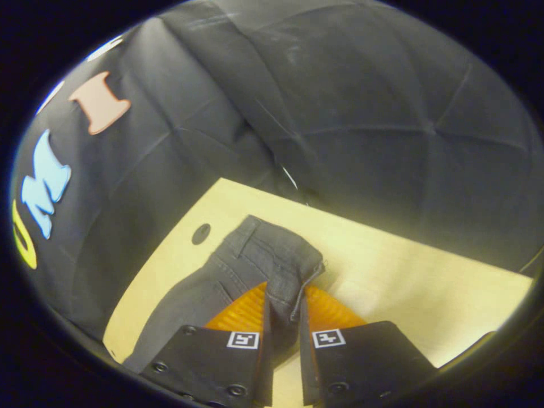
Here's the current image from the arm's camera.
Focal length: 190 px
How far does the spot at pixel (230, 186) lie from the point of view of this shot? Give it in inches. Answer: It's roughly 18.1 inches from the lens.
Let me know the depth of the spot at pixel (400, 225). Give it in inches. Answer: 19.2 inches or so.
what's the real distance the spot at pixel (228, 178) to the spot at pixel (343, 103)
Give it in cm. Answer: I'd say 50.2 centimeters.
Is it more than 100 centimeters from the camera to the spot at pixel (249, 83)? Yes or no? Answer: No.
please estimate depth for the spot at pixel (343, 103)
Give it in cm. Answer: 34.7 centimeters.
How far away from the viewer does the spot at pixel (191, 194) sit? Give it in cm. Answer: The camera is 65.1 centimeters from the spot at pixel (191, 194).
